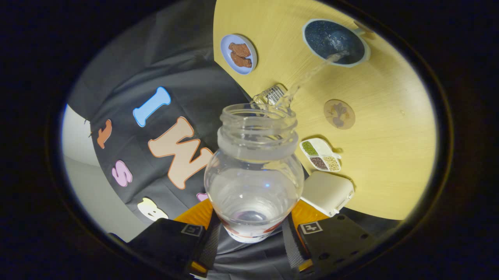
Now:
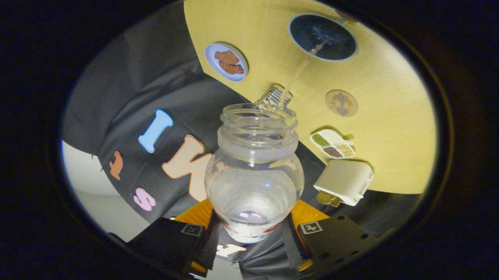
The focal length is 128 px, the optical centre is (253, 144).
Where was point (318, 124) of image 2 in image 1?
[311, 132]
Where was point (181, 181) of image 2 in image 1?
[162, 161]
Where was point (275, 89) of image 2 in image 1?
[277, 88]
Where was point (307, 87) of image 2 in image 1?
[308, 92]
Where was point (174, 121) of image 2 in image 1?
[171, 100]
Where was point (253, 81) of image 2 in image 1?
[258, 77]
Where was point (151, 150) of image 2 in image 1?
[142, 124]
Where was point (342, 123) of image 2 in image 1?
[335, 134]
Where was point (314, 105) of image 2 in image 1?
[310, 111]
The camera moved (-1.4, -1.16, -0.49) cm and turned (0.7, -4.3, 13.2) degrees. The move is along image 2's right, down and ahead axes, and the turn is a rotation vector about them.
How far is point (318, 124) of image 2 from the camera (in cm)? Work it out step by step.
Same point in image 1: (311, 132)
Lens distortion: too large to triangulate
Depth ~ 37.0 cm
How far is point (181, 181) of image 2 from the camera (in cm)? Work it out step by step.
Same point in image 1: (162, 161)
Lens distortion: too large to triangulate
Depth ~ 62.3 cm
